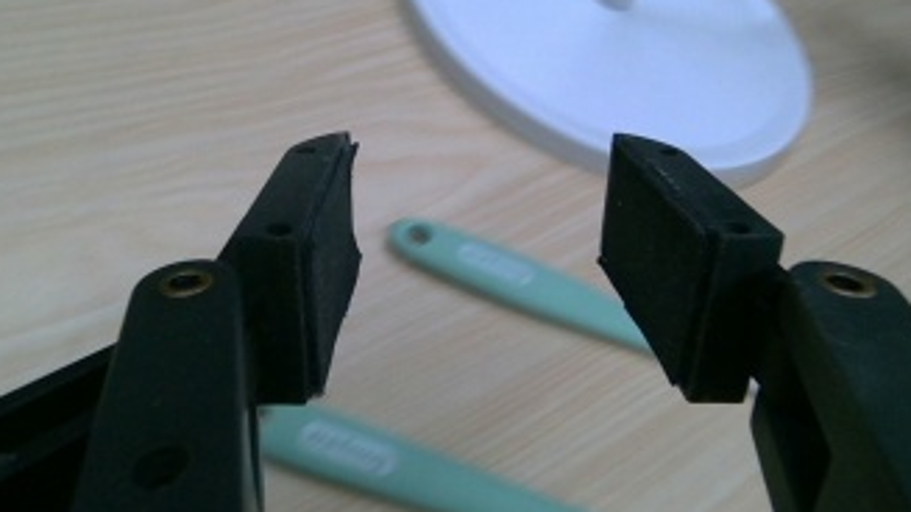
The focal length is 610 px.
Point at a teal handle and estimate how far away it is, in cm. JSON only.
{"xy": [502, 274], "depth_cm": 19.0}
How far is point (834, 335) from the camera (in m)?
0.064
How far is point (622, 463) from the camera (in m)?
0.173
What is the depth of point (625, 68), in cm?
26.4
